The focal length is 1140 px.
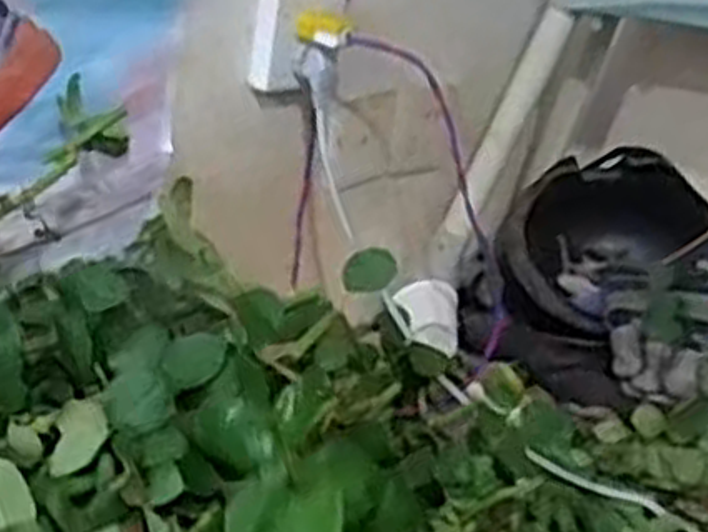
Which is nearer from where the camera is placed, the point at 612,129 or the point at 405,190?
the point at 405,190

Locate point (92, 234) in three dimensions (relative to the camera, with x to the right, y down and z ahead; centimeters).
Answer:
(-22.4, -2.8, 96.6)

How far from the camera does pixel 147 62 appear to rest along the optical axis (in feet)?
3.102

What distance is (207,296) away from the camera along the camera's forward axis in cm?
80.1

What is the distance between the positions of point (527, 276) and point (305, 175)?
0.992 ft

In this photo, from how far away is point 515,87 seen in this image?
1.274 meters

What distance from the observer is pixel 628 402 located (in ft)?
3.944

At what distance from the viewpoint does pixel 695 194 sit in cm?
141.0

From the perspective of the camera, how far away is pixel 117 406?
685 mm

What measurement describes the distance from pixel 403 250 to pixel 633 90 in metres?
0.385

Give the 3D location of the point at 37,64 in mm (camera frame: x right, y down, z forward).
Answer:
(-241, -155, 861)

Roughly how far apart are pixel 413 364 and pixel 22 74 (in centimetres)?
43.7

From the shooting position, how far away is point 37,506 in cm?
61.4

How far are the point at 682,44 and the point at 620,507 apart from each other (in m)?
0.633

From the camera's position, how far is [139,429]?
685 millimetres

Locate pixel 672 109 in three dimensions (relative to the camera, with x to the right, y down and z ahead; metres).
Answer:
(0.368, -0.182, 1.420)

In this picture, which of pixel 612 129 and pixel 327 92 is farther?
pixel 612 129

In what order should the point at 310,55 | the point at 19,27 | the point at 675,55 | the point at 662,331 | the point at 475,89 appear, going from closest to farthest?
the point at 19,27
the point at 310,55
the point at 662,331
the point at 475,89
the point at 675,55

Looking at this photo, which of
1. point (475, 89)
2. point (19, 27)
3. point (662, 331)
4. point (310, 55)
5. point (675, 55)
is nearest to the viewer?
point (19, 27)

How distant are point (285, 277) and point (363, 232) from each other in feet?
0.579

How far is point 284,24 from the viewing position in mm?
1023

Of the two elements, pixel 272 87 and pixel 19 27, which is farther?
pixel 272 87

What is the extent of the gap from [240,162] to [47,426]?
1.465 feet
